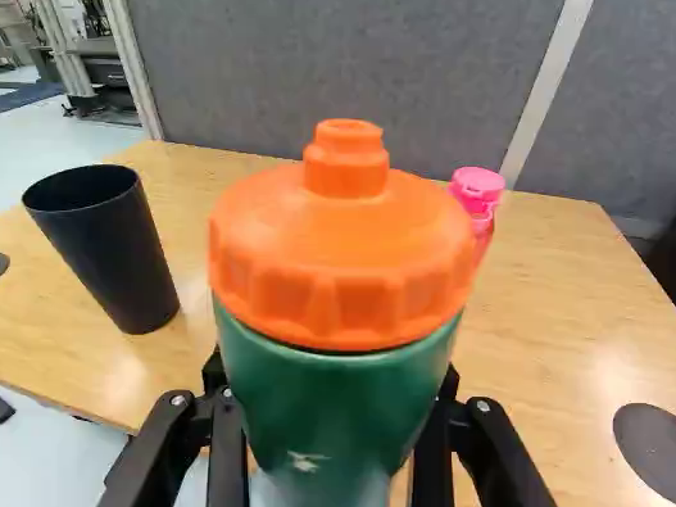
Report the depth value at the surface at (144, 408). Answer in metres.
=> 0.283 meters
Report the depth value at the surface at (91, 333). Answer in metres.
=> 0.342 meters
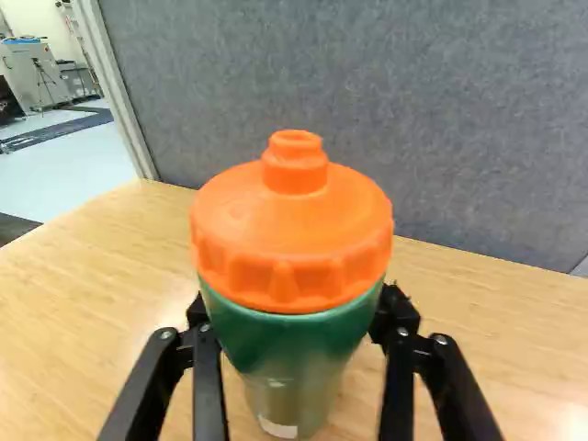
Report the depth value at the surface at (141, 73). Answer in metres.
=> 0.376 meters
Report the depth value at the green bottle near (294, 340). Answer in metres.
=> 0.074 meters
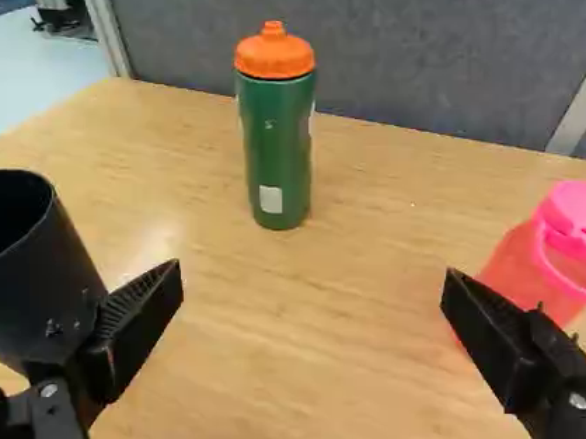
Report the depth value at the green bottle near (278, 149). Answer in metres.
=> 0.323 meters
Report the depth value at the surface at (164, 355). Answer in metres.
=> 0.312 meters
